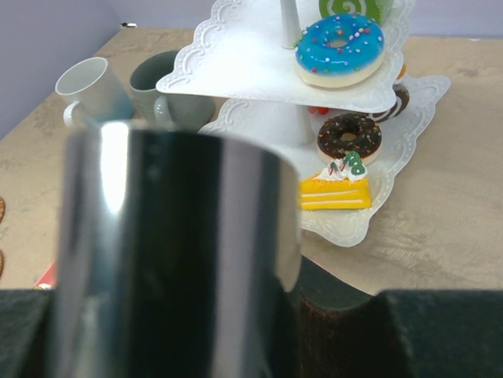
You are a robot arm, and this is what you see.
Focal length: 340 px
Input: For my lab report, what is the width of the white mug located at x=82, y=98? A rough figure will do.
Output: The white mug located at x=82, y=98 is roughly 86 millimeters across.
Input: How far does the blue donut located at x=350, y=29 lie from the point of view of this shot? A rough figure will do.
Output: The depth at the blue donut located at x=350, y=29 is 258 millimeters.
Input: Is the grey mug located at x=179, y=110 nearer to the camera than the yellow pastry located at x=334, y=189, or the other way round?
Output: Of the yellow pastry located at x=334, y=189 and the grey mug located at x=179, y=110, the one in front from the camera's view is the yellow pastry.
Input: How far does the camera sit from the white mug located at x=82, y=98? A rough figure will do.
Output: The depth at the white mug located at x=82, y=98 is 479 millimeters.
